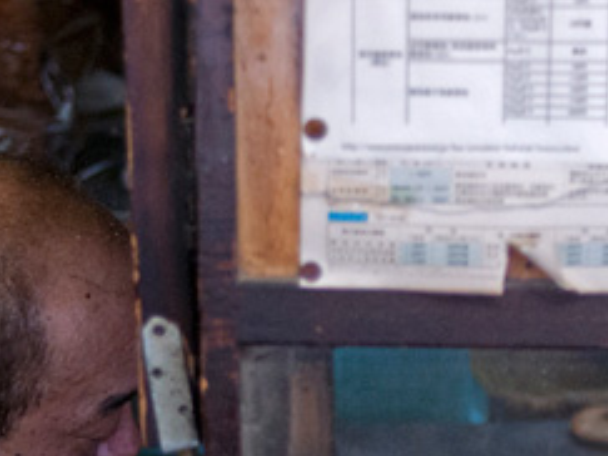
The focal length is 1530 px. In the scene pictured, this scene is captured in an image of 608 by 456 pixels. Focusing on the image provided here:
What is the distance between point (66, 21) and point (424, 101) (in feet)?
6.39

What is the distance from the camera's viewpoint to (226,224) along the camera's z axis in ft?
3.41

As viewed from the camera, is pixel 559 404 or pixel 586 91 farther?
pixel 559 404

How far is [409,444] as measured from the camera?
1227 millimetres

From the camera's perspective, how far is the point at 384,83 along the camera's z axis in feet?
3.33

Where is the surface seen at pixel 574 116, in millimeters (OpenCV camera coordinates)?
(178, -73, 1013)

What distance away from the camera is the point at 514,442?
4.18 feet

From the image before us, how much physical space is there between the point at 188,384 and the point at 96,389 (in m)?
0.45

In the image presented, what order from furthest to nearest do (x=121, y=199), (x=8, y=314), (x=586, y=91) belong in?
(x=121, y=199), (x=8, y=314), (x=586, y=91)

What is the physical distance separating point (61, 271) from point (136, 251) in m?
0.43

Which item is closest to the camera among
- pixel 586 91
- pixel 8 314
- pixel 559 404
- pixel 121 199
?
pixel 586 91

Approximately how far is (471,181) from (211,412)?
0.79 ft

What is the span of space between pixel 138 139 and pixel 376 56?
173mm

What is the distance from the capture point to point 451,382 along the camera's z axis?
1.21 meters

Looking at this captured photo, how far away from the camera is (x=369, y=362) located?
1132 mm

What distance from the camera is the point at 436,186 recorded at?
40.5 inches

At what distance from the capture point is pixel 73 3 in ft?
9.47

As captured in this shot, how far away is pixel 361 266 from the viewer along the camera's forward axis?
104cm

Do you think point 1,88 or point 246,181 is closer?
point 246,181

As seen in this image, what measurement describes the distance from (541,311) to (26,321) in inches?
24.4

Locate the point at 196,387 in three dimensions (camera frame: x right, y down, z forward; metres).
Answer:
(-0.08, 0.12, 1.11)

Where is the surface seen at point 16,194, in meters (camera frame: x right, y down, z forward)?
(-0.29, -0.03, 1.54)

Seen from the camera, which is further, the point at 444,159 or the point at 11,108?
the point at 11,108
